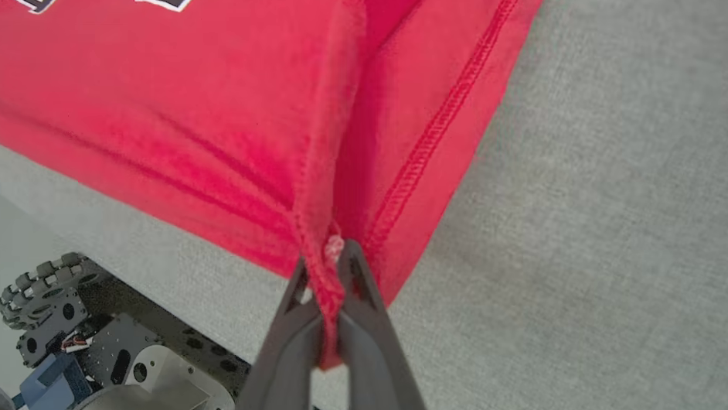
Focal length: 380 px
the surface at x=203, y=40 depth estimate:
0.183 meters
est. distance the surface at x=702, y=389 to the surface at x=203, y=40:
0.270 meters
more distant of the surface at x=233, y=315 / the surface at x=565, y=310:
the surface at x=233, y=315
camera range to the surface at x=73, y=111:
0.185 meters
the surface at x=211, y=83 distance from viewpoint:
0.177 meters
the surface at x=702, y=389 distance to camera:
0.166 meters
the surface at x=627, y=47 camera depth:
0.177 meters
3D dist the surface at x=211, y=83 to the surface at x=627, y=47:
0.192 meters
